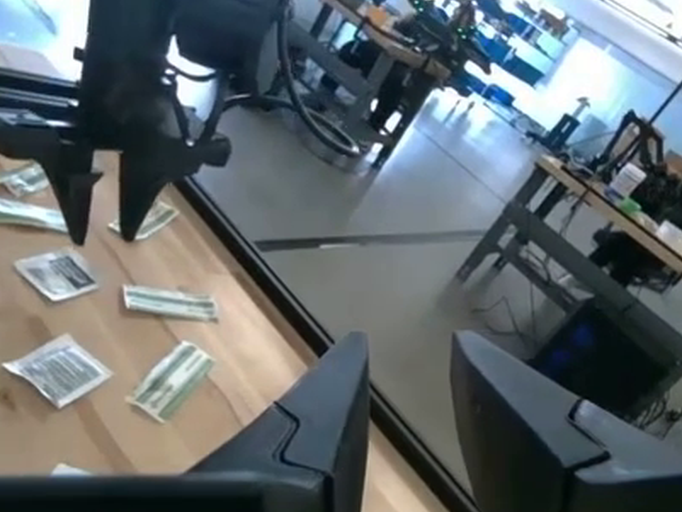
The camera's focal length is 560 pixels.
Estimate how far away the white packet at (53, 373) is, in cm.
42.0
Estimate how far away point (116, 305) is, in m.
0.47
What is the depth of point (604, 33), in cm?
422.2
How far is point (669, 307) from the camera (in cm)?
284.7
